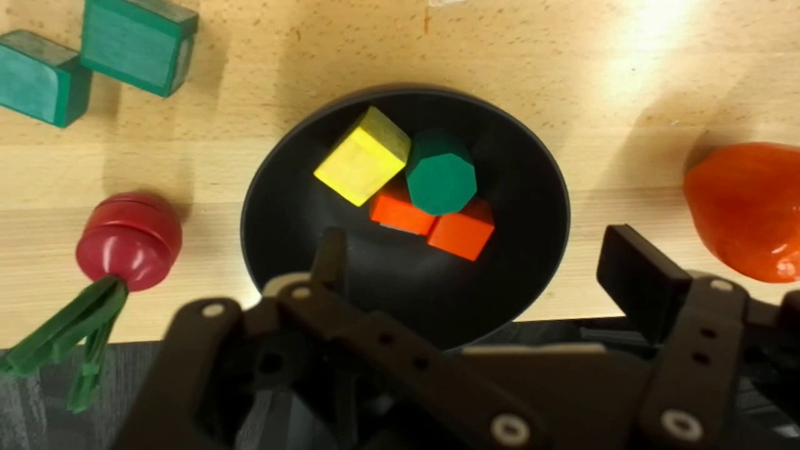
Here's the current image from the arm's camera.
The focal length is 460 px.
The smaller green block located at 440,170 less wide than 8 centimetres? Write 1 for yes and 0 for no.
1
The red block located at 462,230 less wide than 2 centimetres? Write 1 for yes and 0 for no.
0
The yellow block located at 367,158 less wide than 8.2 centimetres? Write 1 for yes and 0 for no.
1
For this photo, is the black bowl located at 451,295 or the yellow block located at 367,158 closer to the camera?
the yellow block
How far are the yellow block located at 367,158 and the red block located at 462,230 from each other? Round it. Spell it out.
eight centimetres
What is the length of the yellow block located at 367,158 at its widest or tallest, whichever is longer? Round it. Spell it out.
five centimetres
